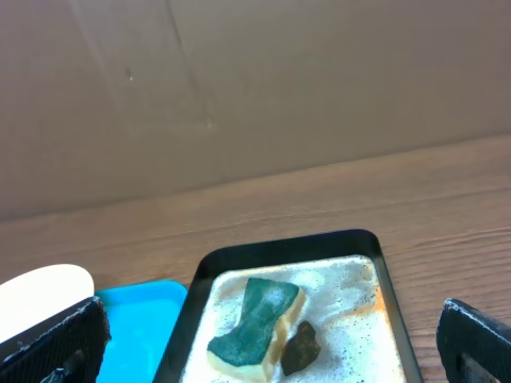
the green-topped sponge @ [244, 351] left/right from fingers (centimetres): left 2.1
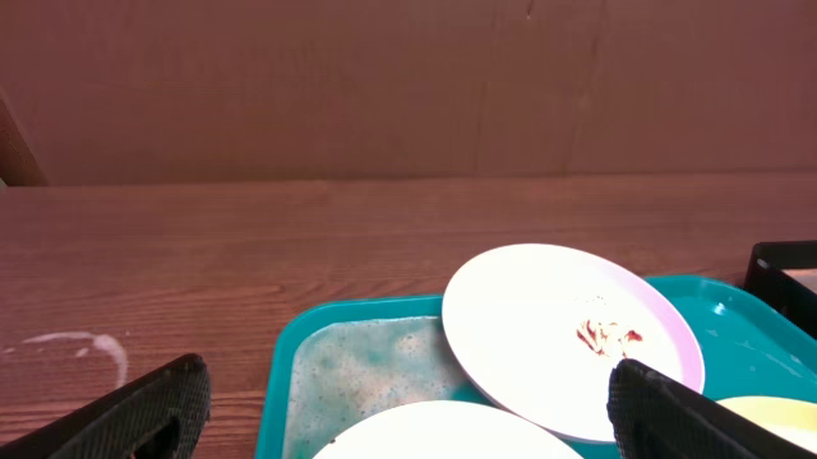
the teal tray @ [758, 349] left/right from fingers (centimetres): right 28.0
